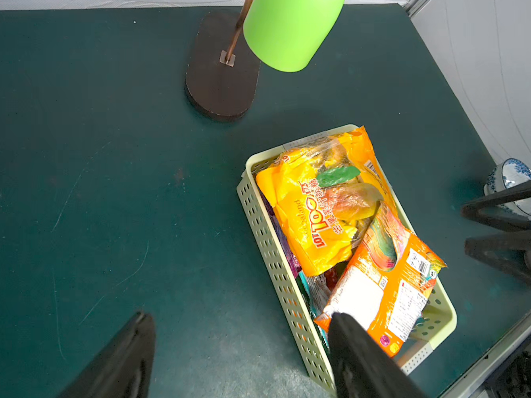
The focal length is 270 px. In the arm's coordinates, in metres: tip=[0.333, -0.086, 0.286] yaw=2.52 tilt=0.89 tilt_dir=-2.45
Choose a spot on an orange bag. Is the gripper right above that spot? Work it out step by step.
Orange bag: at (383, 289)
Where the gripper would land: (178, 301)
Gap right in the image ~ 0.213 m
Gap up in the image ~ 0.011 m
Image right, in the arm's axes = (cos(yaw), sin(yaw)) = (cos(2.52), sin(2.52)) = (-0.813, 0.582)
Image up, in the arm's axes = (-sin(yaw), cos(yaw)) = (-0.582, -0.813)
Move = gap right * image right + gap up * image up = 0.213 * (-0.813, 0.582) + 0.011 * (-0.582, -0.813) = (-0.180, 0.115) m
New position = tip + move = (0.333, -0.086) + (-0.180, 0.115) = (0.153, 0.029) m
Distance to move = sqrt((-0.180)**2 + 0.115**2) = 0.214 m
Lined up (within 0.02 m)? 0.214 >= 0.02, so no
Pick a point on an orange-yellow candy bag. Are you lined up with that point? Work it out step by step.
Orange-yellow candy bag: at (322, 185)
Where the gripper would land: (178, 301)
Gap right in the image ~ 0.151 m
Gap up in the image ~ 0.122 m
Image right, in the arm's axes = (cos(yaw), sin(yaw)) = (cos(2.52), sin(2.52)) = (-0.813, 0.582)
Image up, in the arm's axes = (-sin(yaw), cos(yaw)) = (-0.582, -0.813)
Move = gap right * image right + gap up * image up = 0.151 * (-0.813, 0.582) + 0.122 * (-0.582, -0.813) = (-0.194, -0.011) m
New position = tip + move = (0.333, -0.086) + (-0.194, -0.011) = (0.139, -0.097) m
Distance to move = sqrt((-0.194)**2 + (-0.011)**2) = 0.194 m
Lined up (within 0.02 m)? 0.194 >= 0.02, so no
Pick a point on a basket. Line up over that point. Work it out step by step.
Basket: at (433, 327)
Where the gripper would land: (178, 301)
Gap right in the image ~ 0.329 m
Gap up in the image ~ -0.034 m
Image right, in the arm's axes = (cos(yaw), sin(yaw)) = (cos(2.52), sin(2.52)) = (-0.813, 0.582)
Image up, in the arm's axes = (-sin(yaw), cos(yaw)) = (-0.582, -0.813)
Move = gap right * image right + gap up * image up = 0.329 * (-0.813, 0.582) + (-0.034) * (-0.582, -0.813) = (-0.248, 0.219) m
New position = tip + move = (0.333, -0.086) + (-0.248, 0.219) = (0.085, 0.133) m
Distance to move = sqrt((-0.248)**2 + 0.219**2) = 0.331 m
Lined up to begin with (within 0.02 m)? 0.331 >= 0.02, so no
